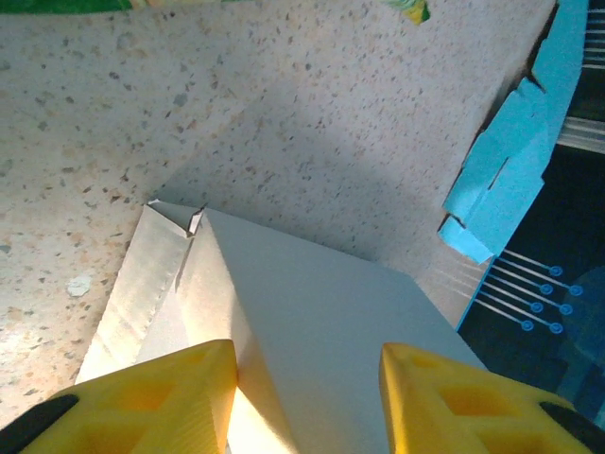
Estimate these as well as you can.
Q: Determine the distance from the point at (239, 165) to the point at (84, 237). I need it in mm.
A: 64 mm
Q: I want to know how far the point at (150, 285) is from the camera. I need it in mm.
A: Estimated at 131 mm.
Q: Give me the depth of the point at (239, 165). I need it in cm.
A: I'd say 15.3 cm.
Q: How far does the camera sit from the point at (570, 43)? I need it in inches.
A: Maybe 16.0 in.
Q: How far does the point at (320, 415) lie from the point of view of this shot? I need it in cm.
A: About 9.6 cm.
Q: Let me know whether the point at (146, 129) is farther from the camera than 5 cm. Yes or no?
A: yes
